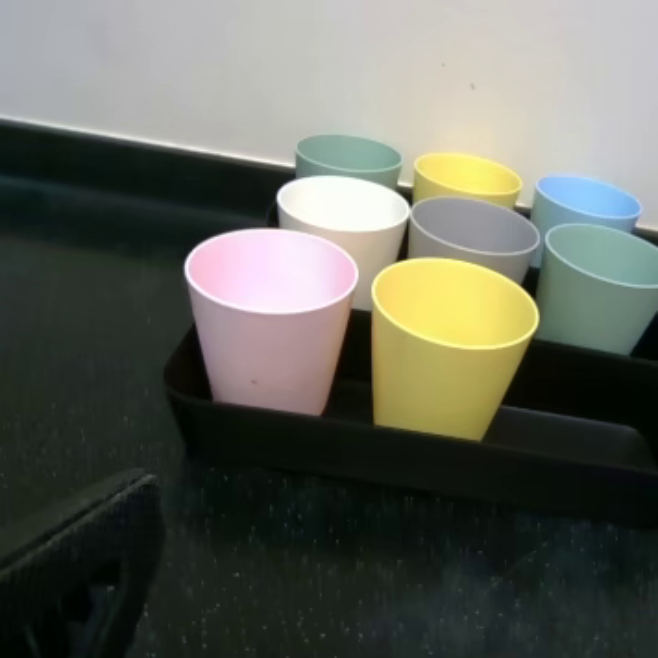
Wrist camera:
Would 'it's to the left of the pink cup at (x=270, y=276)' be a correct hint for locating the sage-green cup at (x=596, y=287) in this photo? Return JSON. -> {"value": "no"}
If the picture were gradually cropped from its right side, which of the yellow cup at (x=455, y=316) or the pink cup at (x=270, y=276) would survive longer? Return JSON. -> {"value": "the pink cup"}
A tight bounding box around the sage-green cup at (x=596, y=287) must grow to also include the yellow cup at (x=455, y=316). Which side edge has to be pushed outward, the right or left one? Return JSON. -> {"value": "left"}
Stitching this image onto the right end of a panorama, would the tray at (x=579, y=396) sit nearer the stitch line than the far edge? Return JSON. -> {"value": "no"}
